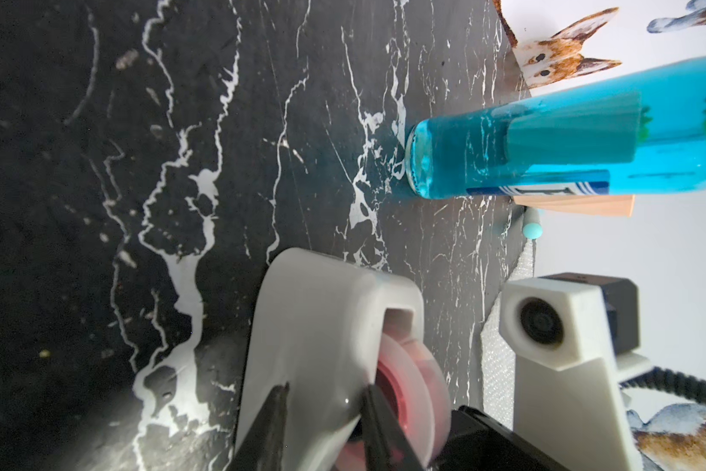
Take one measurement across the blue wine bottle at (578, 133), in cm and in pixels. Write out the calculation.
Actual span ≈ 5.0 cm
Edges: (570, 89), (591, 194)
Span in pixels = √((591 - 570)² + (194 - 89)²) = 107 px
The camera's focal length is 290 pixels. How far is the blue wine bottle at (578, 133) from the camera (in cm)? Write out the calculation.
Distance = focal length × actual span / span in pixels = 290 × 5.0 / 107 = 13.6 cm
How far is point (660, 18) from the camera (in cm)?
36.3
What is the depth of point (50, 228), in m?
0.073
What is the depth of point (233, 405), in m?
0.113
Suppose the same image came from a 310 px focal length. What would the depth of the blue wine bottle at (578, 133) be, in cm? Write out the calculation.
Distance = focal length × actual span / span in pixels = 310 × 5.0 / 107 = 14.5 cm
